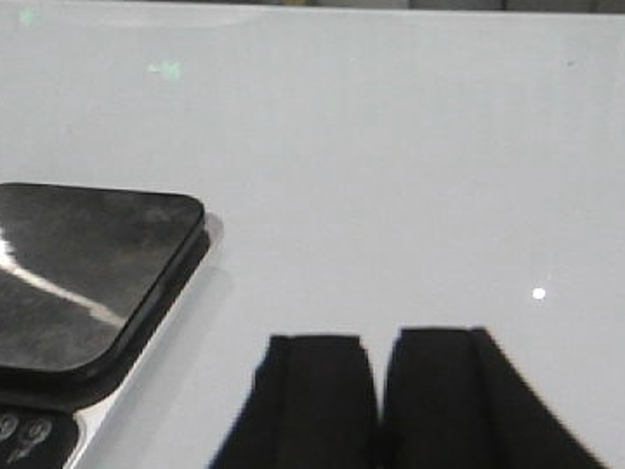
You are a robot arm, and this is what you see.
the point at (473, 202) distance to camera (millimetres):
523
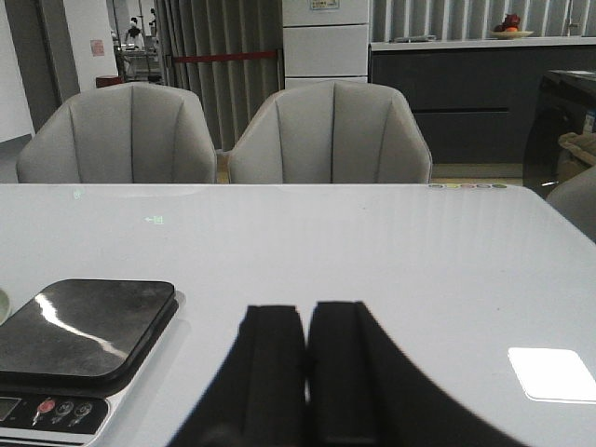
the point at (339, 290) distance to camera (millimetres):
526
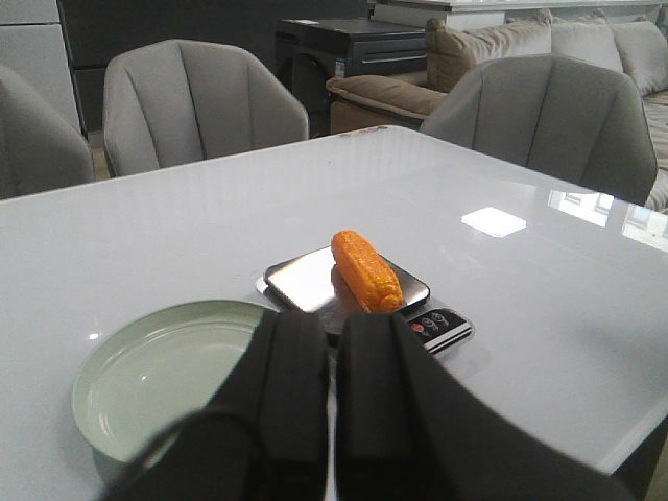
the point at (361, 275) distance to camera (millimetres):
494
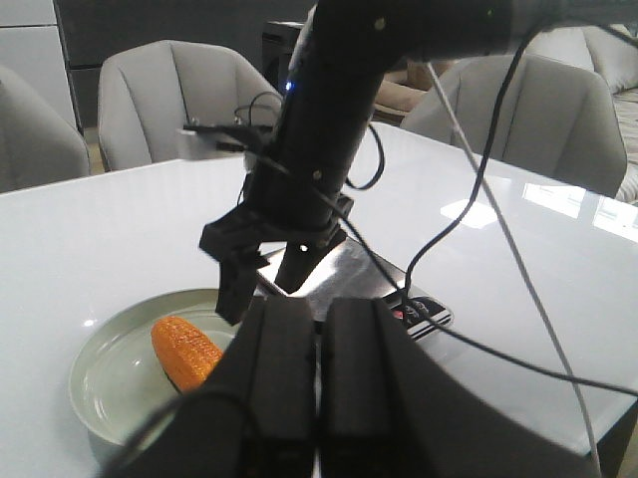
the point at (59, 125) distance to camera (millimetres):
1012
